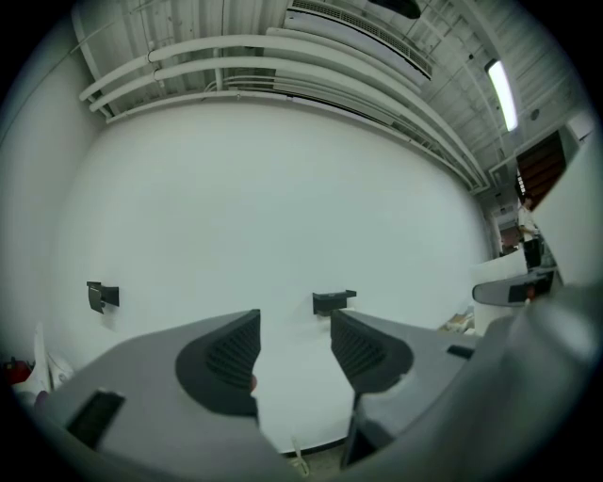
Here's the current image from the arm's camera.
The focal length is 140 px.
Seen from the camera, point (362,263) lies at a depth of 69.9 cm.
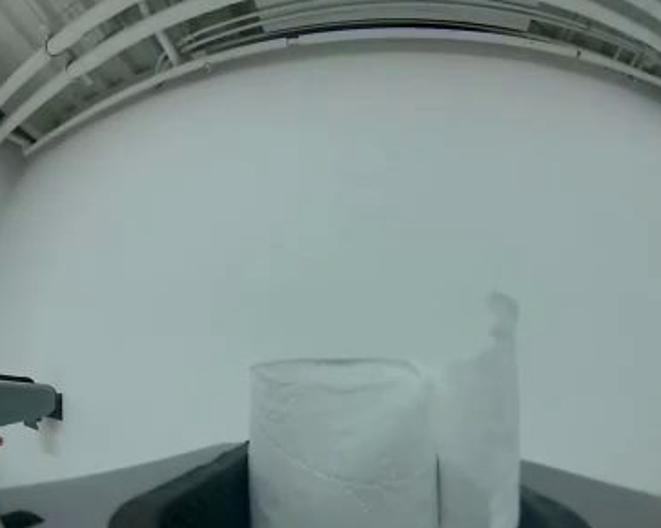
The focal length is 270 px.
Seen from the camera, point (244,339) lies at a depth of 67.0 cm.
